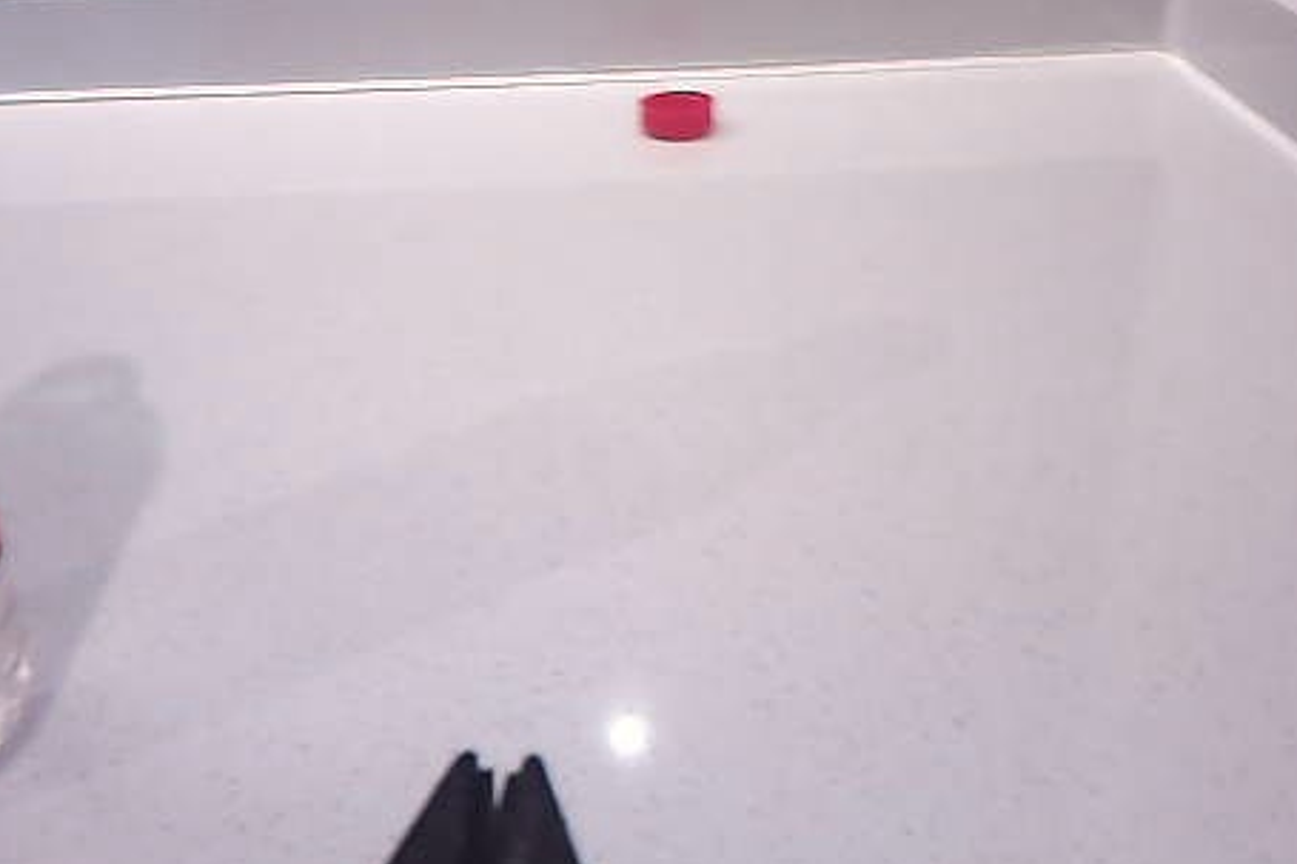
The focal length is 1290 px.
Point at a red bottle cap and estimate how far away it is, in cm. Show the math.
Location: (674, 112)
Edge pixels: (639, 115), (716, 115)
Size in pixels = 716 - 639 = 77 px
Physical size ~ 3.3 cm
Depth = focal length * physical size / size in pixels = 1290 * 3.3 / 77 = 55.3 cm
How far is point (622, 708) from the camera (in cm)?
25.4
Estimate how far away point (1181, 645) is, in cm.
26.5
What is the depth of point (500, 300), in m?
0.41
